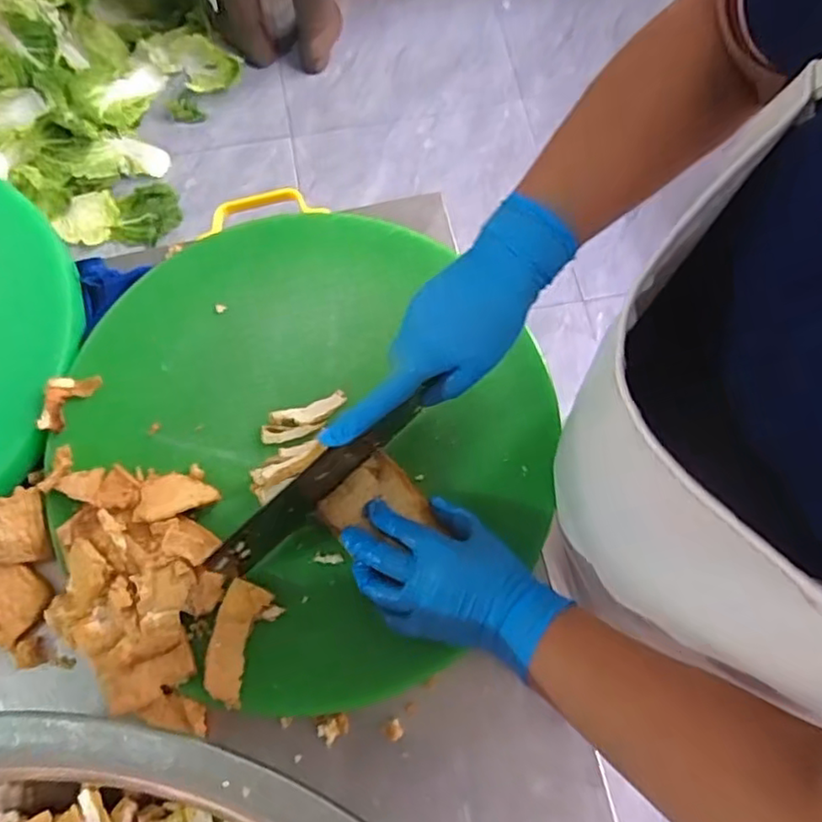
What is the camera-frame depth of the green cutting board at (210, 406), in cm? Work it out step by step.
Opposite edges: (144, 274), (452, 661)
Real span across the view: about 40.1 cm
Span in pixels = sqrt((452 - 144)^2 + (661 - 274)^2) = 495 px
Focal length: about 640 px
Depth = focal length * real span / span in pixels = 640 * 40.1 / 495 = 51.8 cm
